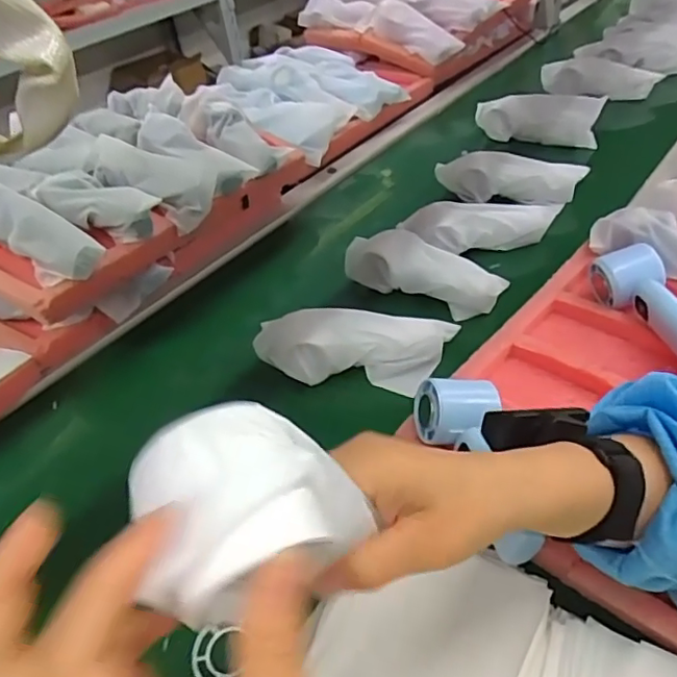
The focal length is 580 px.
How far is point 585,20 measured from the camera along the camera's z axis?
4.844 feet

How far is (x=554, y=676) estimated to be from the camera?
0.352 meters

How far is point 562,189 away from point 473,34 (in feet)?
1.774

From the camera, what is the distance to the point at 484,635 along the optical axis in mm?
372

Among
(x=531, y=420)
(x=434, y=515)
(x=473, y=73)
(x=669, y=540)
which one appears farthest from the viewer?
(x=473, y=73)

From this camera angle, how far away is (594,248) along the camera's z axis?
0.628 metres

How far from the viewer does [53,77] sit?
0.142m

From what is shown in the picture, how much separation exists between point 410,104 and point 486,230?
1.500 ft

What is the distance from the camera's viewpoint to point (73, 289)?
2.012 feet

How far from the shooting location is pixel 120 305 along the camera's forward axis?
68.7cm

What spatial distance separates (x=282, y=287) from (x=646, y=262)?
0.484m

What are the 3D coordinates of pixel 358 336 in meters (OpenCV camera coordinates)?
(0.020, -0.002, 0.570)

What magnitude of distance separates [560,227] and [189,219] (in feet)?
1.671

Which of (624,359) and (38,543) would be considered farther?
(624,359)

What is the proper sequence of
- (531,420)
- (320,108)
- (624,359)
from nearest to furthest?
(531,420)
(624,359)
(320,108)

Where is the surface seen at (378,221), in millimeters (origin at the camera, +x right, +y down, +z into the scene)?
(71, -207, 1031)

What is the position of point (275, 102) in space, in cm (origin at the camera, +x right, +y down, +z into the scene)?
(-10.3, -38.7, 96.5)

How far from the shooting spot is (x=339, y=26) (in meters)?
1.180

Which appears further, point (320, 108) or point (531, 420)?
point (320, 108)

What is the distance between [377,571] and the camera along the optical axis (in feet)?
0.835

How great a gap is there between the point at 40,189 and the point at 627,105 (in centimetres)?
93.7

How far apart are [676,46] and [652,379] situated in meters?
0.999

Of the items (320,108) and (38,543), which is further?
(320,108)
